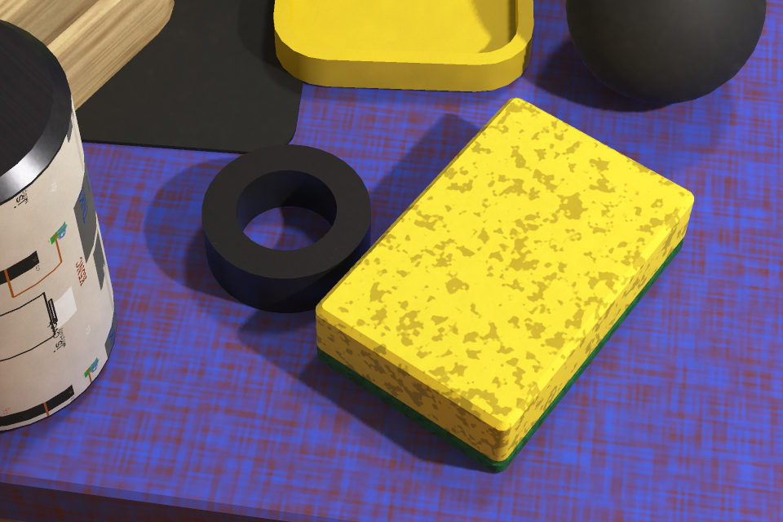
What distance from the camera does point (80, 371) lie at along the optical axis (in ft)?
1.631

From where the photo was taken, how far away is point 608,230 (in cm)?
51.6

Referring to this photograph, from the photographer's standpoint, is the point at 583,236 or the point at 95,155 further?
the point at 95,155

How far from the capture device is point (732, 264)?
1.782 ft

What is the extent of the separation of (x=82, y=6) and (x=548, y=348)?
0.736 feet

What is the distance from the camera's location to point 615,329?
0.525 m

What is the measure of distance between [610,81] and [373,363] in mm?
135

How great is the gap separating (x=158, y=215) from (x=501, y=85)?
0.128 m

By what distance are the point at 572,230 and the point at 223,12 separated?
0.166 m

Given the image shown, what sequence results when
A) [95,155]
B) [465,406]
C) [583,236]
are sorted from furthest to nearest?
1. [95,155]
2. [583,236]
3. [465,406]

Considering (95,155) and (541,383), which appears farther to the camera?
(95,155)

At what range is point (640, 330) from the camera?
52.7cm

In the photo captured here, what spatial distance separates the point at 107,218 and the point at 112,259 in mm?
17

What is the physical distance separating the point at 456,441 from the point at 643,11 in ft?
0.496

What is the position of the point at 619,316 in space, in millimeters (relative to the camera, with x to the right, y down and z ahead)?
(71, 17, 520)

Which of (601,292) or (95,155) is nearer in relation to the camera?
(601,292)

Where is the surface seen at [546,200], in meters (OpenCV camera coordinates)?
(0.048, -0.019, 0.522)

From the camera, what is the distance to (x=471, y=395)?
0.480 m

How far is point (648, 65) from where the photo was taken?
542 millimetres

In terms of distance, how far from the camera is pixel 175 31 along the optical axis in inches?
23.52

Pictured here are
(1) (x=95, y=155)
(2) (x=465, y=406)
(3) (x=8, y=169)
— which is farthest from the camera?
(1) (x=95, y=155)

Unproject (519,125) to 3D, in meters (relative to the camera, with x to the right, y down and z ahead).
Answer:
(0.041, -0.044, 0.540)

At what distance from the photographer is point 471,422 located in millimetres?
482
